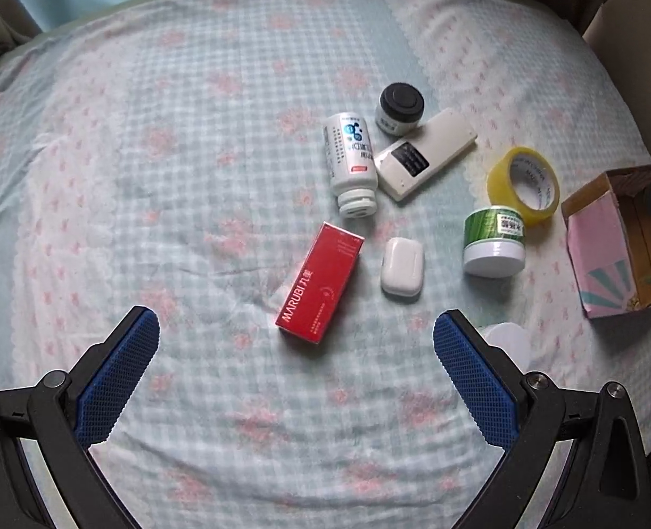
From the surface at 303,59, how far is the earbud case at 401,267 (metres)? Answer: It comes to 0.307 metres.
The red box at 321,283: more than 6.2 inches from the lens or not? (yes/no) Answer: Yes
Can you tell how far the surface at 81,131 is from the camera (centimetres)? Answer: Its depth is about 33.5 centimetres.
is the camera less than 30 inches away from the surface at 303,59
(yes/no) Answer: Yes
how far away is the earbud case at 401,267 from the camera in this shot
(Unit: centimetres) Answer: Depth: 31.9 centimetres.
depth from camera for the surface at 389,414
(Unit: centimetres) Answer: 29.8 centimetres from the camera.
